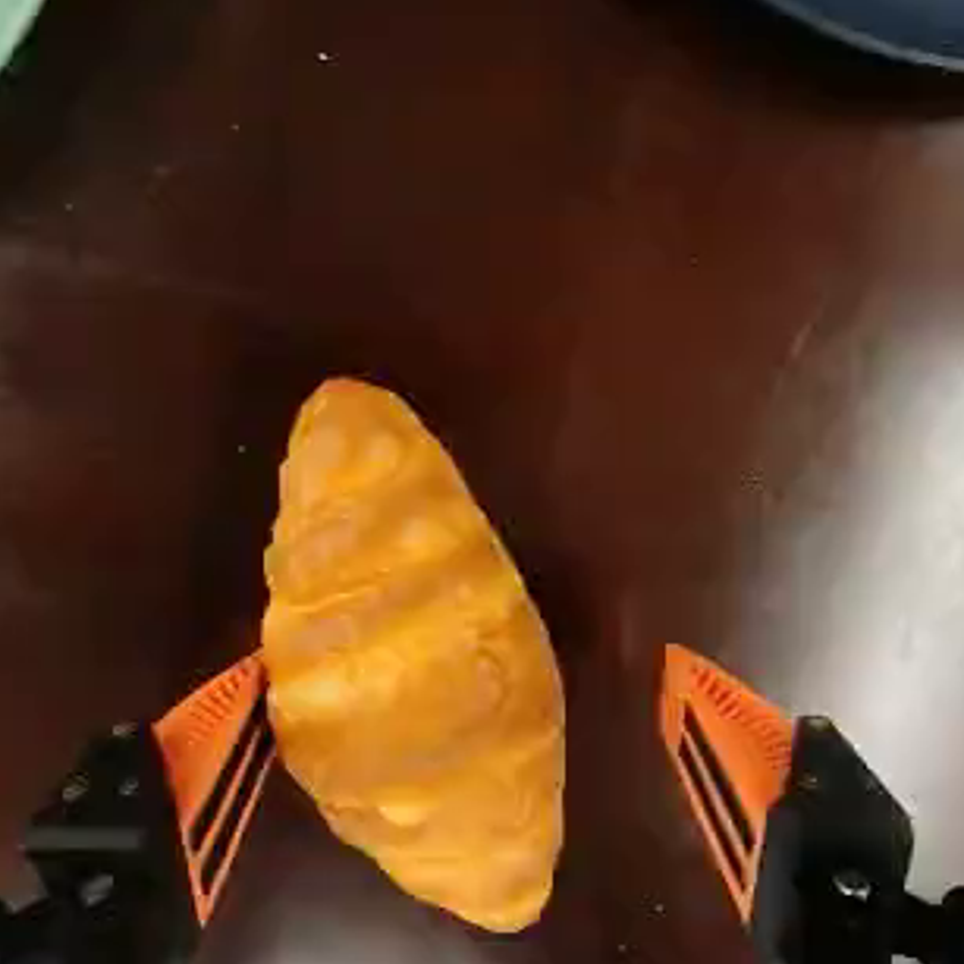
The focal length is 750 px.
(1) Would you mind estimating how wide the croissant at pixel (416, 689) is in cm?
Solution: 6.4 cm.
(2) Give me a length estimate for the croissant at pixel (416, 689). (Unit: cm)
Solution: 11.3 cm.
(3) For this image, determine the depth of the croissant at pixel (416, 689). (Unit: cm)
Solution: 15.6 cm.
